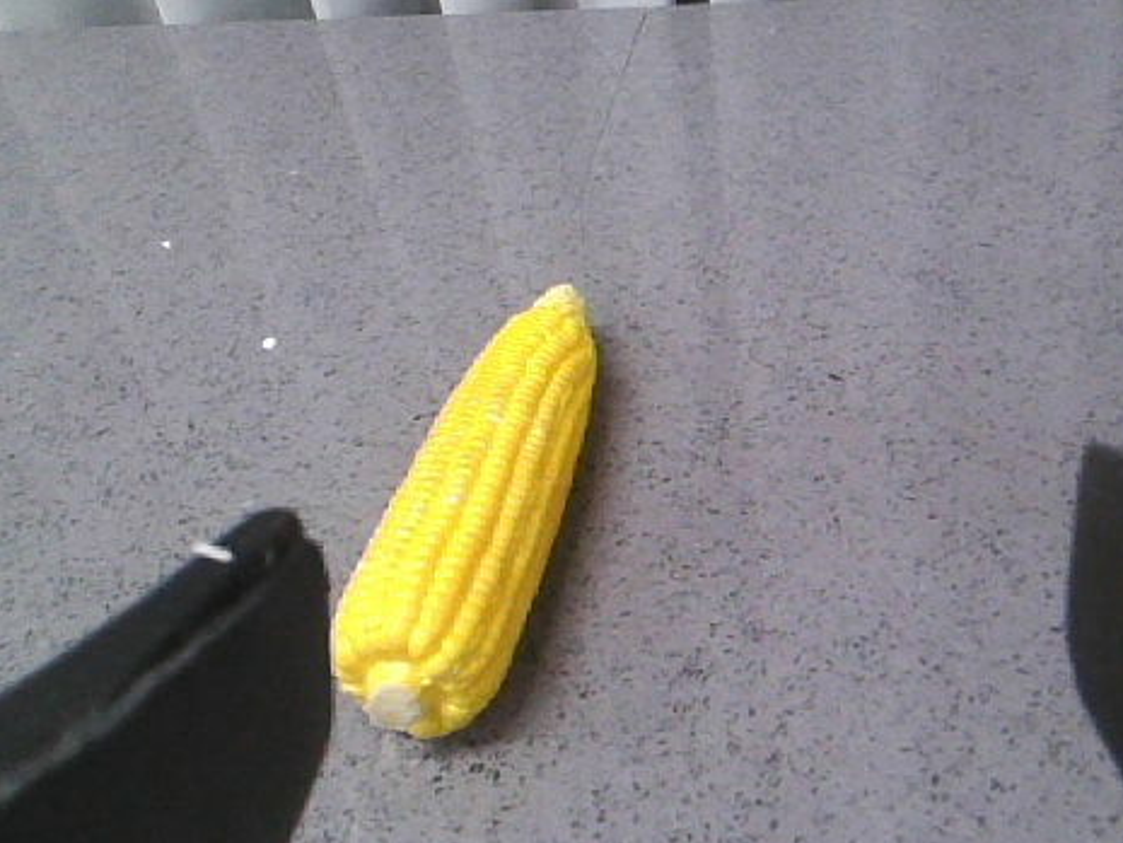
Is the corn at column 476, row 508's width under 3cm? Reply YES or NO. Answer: NO
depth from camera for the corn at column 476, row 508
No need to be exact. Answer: 13in
